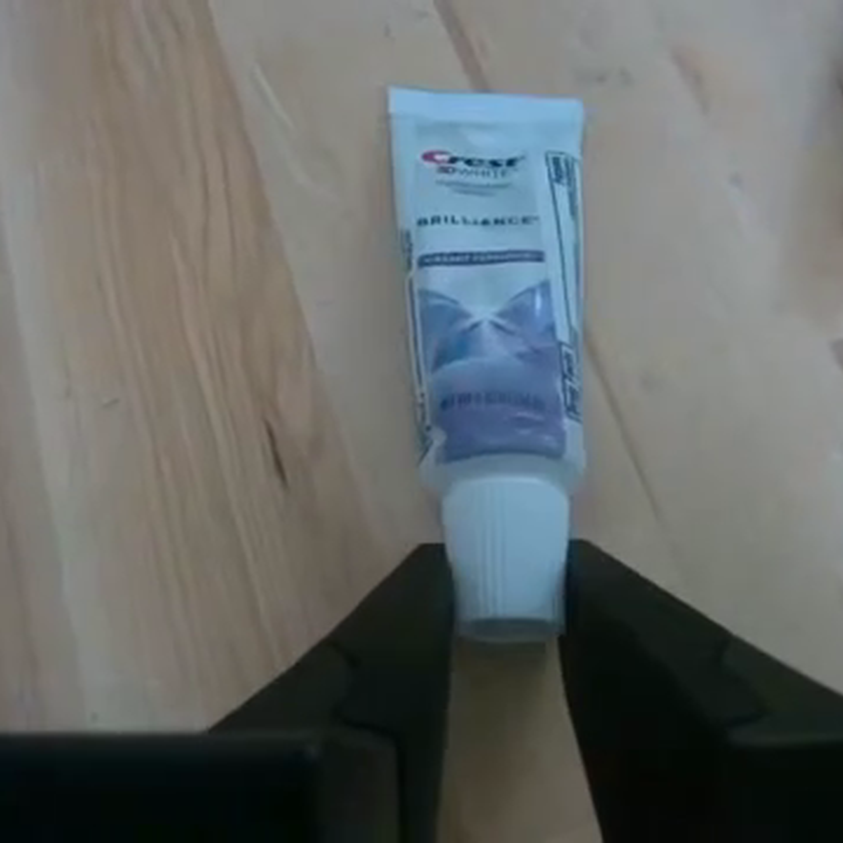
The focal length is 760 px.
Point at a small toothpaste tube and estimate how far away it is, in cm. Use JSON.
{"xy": [483, 144], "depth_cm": 12.6}
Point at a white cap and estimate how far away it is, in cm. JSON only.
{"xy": [509, 506], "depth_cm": 9.8}
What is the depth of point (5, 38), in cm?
13.7
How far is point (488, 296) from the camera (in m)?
0.11
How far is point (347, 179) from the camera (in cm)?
13.4
